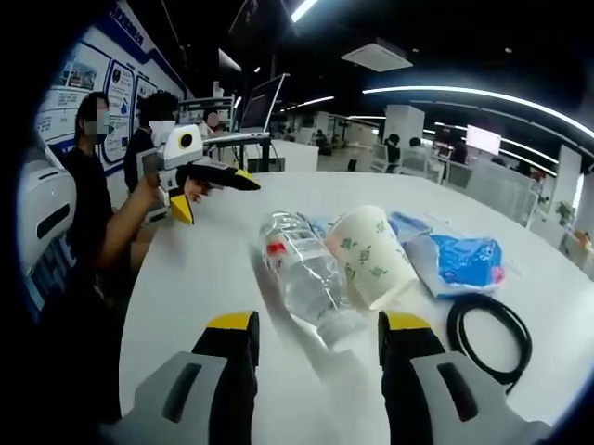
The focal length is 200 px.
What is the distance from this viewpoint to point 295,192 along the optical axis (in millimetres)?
508

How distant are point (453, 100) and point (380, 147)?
2.880m

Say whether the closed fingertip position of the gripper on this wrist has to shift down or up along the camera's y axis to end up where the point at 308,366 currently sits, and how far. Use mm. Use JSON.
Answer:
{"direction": "down", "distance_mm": 56}

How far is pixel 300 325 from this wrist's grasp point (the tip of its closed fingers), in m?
0.057

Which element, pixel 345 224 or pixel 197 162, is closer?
pixel 345 224

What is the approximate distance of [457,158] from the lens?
262.2 centimetres

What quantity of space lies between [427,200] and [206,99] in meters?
5.134

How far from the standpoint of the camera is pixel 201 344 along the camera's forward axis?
2.62 inches

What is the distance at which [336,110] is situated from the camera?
16.232 ft

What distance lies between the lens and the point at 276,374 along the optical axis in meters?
0.118

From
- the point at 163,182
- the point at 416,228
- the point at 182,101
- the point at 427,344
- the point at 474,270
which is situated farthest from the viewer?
the point at 182,101

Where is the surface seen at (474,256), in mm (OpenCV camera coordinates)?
(208, 39, 192)

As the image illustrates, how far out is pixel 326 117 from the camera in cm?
499.7

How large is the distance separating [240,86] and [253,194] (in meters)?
1.345

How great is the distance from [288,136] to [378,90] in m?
2.816

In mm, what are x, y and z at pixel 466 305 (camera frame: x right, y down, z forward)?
(175, 91, 164)

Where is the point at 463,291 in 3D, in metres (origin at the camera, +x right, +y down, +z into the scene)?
(0.174, 0.076, 0.172)

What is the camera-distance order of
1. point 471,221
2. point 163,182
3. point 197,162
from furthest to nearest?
point 471,221, point 197,162, point 163,182

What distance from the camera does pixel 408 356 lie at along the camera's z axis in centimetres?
6.0

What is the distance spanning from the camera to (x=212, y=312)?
0.161m

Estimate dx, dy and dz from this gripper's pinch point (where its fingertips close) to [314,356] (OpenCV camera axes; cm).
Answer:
(-1.2, 5.2, 0.9)

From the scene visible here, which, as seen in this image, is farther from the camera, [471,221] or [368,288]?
[471,221]

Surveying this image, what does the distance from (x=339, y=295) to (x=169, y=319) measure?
167 mm

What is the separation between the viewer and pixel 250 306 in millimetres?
178

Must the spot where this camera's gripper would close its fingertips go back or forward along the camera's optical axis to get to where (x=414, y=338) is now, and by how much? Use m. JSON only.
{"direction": "back", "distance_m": 0.057}

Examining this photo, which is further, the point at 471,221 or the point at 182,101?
the point at 182,101

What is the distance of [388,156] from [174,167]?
11.544ft
